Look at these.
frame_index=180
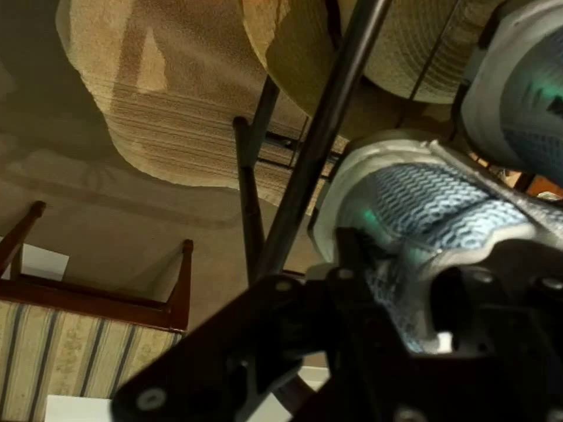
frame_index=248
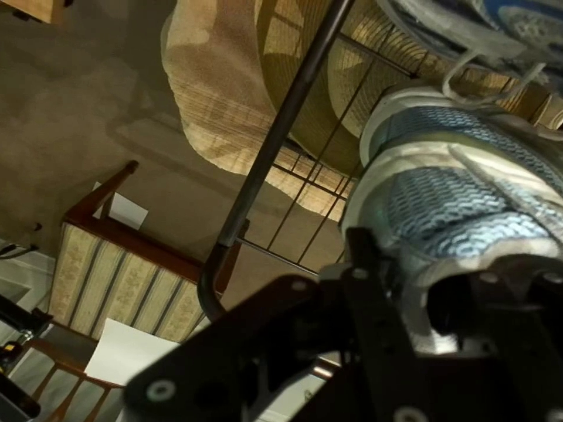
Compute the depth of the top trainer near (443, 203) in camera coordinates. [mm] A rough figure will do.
143 mm

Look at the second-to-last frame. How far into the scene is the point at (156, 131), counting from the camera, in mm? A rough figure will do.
507 mm

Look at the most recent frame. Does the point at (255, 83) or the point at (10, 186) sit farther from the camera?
the point at (10, 186)

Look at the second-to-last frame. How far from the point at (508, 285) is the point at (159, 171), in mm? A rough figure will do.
468 mm

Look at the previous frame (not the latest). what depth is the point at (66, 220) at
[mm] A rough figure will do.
1353 mm

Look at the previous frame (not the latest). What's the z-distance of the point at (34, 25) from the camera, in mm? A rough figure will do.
1093 mm

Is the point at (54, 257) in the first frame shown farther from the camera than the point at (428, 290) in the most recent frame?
yep

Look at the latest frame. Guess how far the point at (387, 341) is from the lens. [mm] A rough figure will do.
90 mm

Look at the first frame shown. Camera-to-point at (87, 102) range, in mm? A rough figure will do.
1196 mm

